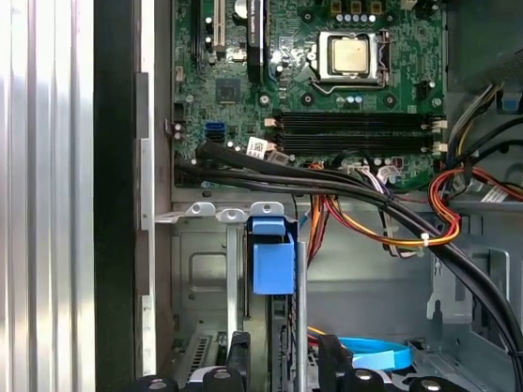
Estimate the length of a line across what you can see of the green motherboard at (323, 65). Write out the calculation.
Actual size ≈ 24.6 cm
Edges: (175, 65), (443, 65)
Size in the image = 443 - 175 = 268 px
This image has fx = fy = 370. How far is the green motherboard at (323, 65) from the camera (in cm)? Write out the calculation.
Distance from the camera = focal length × actual size / size in the image = 370 × 24.6 / 268 = 34.0 cm
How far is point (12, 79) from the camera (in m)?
0.340
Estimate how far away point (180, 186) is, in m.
0.330
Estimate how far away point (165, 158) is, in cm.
30.9
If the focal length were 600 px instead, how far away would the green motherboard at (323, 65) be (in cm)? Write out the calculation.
Distance from the camera = focal length × actual size / size in the image = 600 × 24.6 / 268 = 55.1 cm
